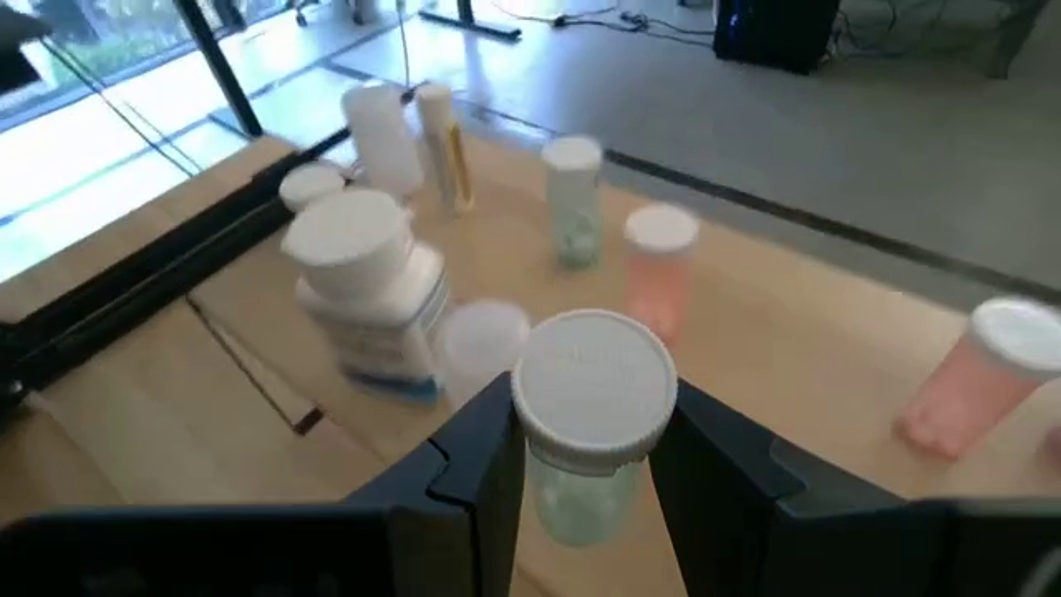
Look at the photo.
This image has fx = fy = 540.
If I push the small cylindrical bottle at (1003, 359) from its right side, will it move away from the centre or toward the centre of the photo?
Toward the centre.
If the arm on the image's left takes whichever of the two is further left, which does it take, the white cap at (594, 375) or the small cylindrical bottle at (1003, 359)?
The white cap.
